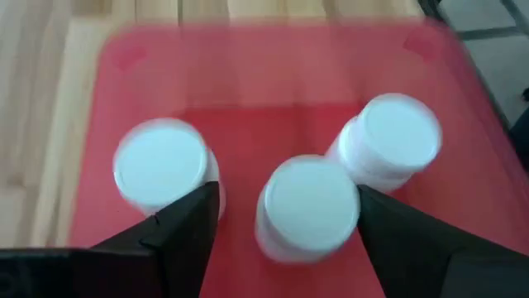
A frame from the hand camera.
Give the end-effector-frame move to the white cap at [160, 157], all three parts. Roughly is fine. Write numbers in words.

left by five centimetres, up by two centimetres and forward by zero centimetres

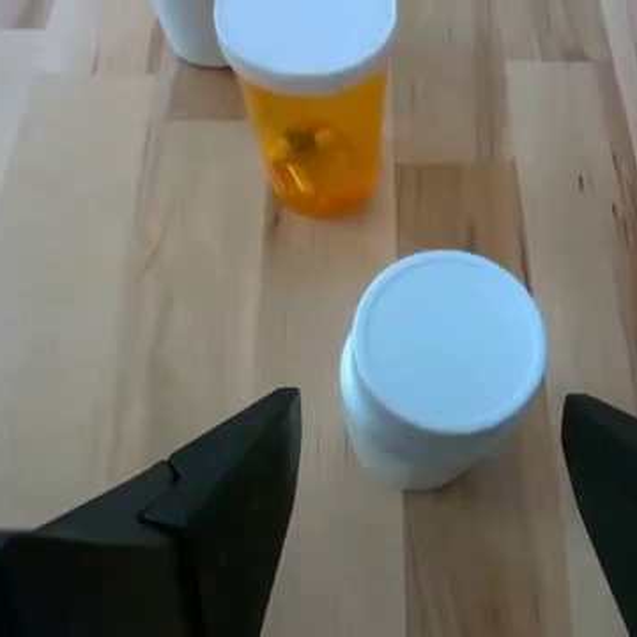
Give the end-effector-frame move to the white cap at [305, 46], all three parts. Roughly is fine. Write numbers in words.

left by three centimetres, up by seven centimetres and forward by five centimetres

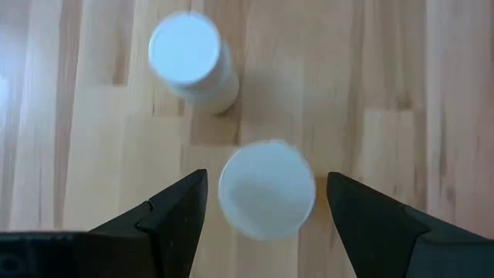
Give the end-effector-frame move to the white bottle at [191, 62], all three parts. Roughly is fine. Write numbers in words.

left by four centimetres, up by five centimetres and forward by three centimetres

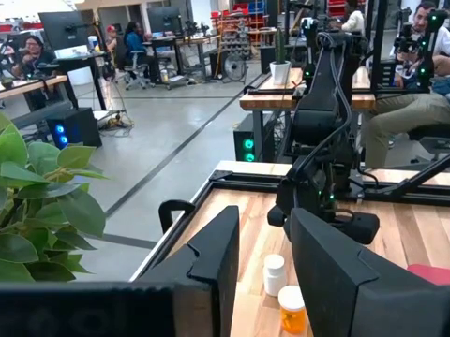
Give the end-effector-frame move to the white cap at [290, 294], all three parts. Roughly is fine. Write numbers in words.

right by seven centimetres, down by twenty-nine centimetres and forward by twenty-nine centimetres

